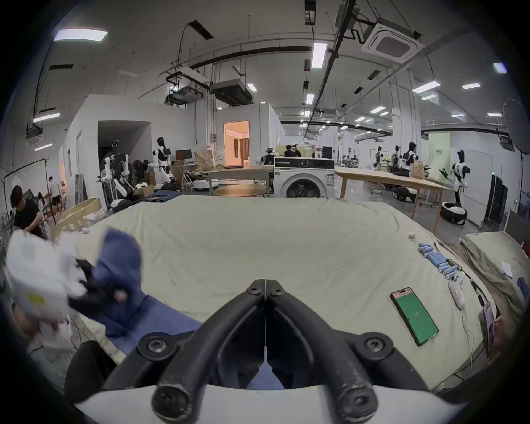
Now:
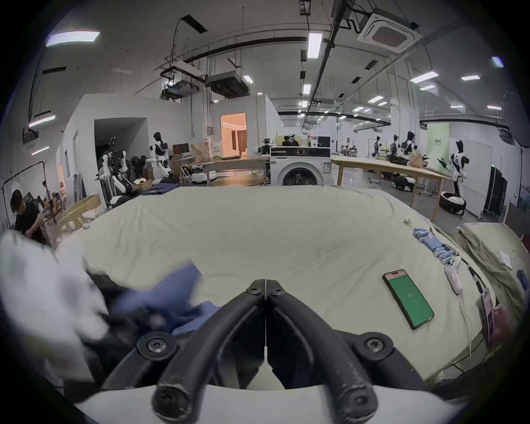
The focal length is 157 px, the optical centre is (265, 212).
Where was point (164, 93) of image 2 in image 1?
[169, 98]
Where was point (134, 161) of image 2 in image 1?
[136, 165]
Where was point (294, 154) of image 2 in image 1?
[298, 166]
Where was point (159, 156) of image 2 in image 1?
[162, 161]
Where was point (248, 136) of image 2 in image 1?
[250, 144]
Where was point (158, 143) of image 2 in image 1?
[161, 148]
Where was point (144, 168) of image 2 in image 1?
[146, 173]
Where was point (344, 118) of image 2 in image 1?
[346, 128]
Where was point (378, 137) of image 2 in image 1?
[380, 148]
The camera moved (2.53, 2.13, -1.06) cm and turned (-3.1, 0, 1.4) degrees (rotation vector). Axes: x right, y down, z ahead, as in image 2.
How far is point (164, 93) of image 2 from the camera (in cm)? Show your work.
In image 1: (169, 98)
Lens distortion: too large to triangulate
Estimated depth ≈ 381.1 cm
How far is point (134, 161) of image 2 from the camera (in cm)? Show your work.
In image 1: (136, 165)
Lens distortion: too large to triangulate
Estimated depth ≈ 348.3 cm
